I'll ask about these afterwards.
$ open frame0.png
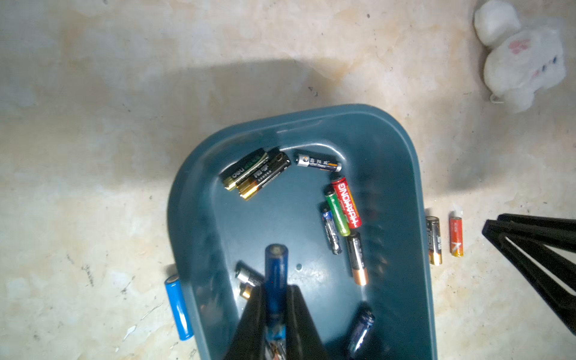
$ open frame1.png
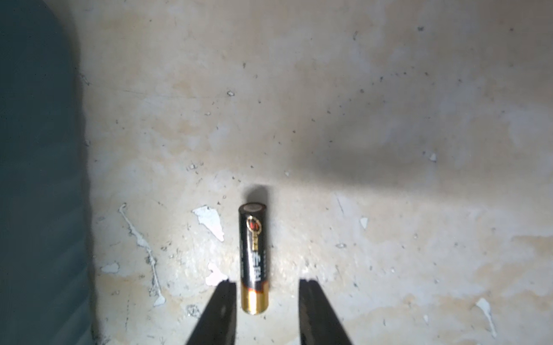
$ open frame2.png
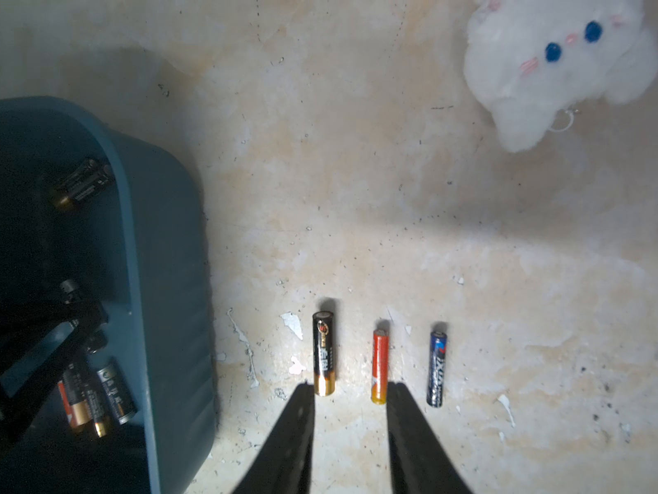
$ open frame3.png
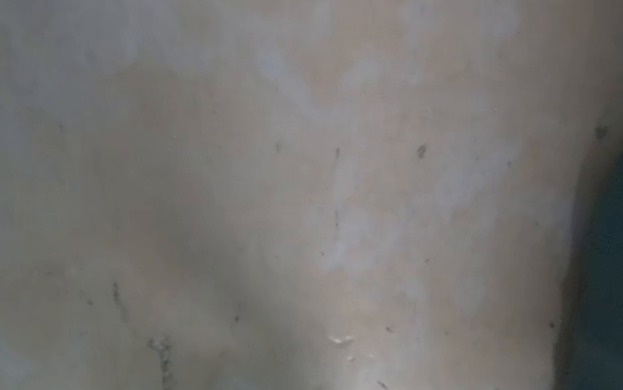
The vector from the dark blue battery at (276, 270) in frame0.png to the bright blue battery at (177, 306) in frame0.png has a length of 5.0 inches.
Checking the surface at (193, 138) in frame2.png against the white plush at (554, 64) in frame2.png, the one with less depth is the white plush at (554, 64) in frame2.png.
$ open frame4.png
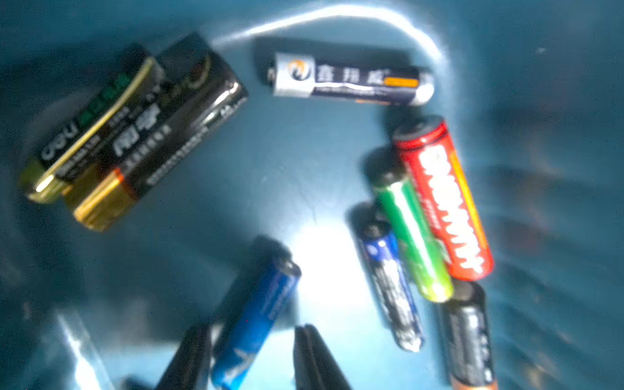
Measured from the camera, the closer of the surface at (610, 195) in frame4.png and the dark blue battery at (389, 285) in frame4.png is the surface at (610, 195) in frame4.png.
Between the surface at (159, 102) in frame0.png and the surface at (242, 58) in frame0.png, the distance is 3.0 inches.
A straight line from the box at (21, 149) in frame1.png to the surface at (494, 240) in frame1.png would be 8.1 inches long.
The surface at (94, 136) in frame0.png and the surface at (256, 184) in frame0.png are 4.9 inches apart.
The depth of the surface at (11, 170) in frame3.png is 3.9 inches.
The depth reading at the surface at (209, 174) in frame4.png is 3.3 inches.
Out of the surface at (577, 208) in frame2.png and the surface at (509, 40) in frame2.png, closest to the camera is the surface at (509, 40) in frame2.png.
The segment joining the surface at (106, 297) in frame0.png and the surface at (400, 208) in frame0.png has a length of 9.4 inches.
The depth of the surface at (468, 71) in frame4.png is 3.5 inches.
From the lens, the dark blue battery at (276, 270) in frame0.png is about 3.3 inches away.
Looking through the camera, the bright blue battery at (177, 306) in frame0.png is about 6.3 inches away.
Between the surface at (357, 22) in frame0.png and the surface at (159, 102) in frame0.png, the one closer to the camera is the surface at (159, 102) in frame0.png.
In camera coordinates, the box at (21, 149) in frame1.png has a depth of 3.8 inches.
